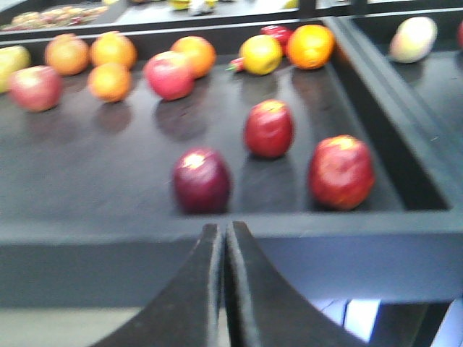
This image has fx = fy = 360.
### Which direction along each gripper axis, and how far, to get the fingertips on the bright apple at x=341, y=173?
13.8 cm to the right, then 9.0 cm down, then 26.1 cm forward.

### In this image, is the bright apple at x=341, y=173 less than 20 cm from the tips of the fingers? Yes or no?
No.

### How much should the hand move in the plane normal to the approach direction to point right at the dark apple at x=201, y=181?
1.9 cm to the left, then 10.3 cm down.

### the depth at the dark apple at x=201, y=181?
About 40.6 cm.

